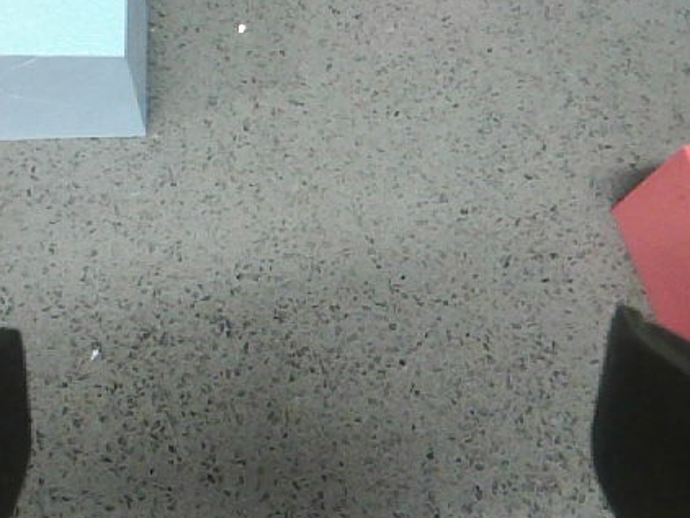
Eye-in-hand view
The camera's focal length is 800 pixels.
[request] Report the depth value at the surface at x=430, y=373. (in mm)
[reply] approximately 299 millimeters
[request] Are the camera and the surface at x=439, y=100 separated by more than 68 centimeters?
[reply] no
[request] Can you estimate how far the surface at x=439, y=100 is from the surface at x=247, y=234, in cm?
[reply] approximately 10.0 centimeters
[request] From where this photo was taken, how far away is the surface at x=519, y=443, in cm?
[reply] approximately 29.5 centimeters
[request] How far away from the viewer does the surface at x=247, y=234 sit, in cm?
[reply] approximately 30.8 centimeters
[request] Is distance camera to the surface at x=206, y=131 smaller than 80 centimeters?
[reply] yes
